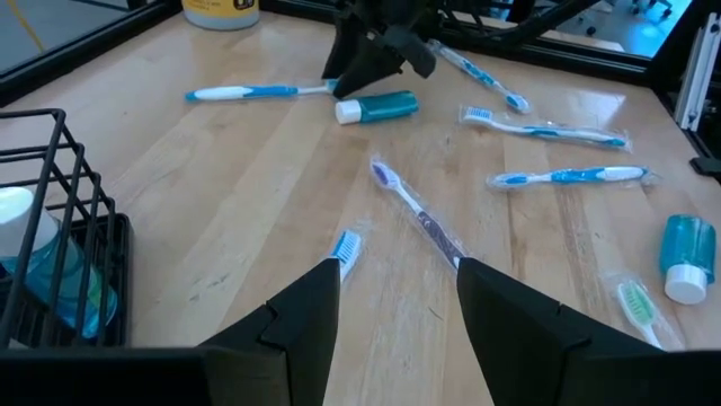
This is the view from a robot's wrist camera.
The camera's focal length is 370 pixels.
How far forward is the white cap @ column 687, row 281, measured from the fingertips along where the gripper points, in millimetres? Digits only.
132
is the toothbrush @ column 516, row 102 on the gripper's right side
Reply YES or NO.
YES.
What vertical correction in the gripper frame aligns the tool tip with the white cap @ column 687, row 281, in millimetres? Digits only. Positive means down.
85
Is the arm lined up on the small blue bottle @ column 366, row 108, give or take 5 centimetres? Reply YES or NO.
YES.
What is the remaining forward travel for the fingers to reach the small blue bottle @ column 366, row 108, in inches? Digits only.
11.9
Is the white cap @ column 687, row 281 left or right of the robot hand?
right
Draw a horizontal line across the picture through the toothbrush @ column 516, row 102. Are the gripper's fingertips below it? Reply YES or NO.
YES.
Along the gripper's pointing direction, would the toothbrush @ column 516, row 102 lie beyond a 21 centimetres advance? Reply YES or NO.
YES.
